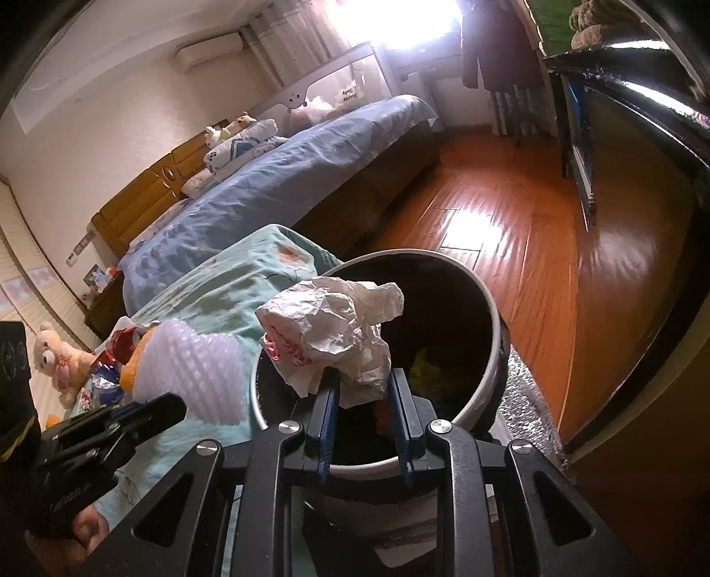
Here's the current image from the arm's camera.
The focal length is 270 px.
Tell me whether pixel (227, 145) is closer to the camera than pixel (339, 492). No.
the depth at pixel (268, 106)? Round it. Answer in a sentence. That's 1.9 m.
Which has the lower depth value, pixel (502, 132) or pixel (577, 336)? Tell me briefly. pixel (577, 336)
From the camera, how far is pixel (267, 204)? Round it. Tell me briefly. Close to 0.7 m.
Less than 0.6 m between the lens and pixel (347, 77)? No.
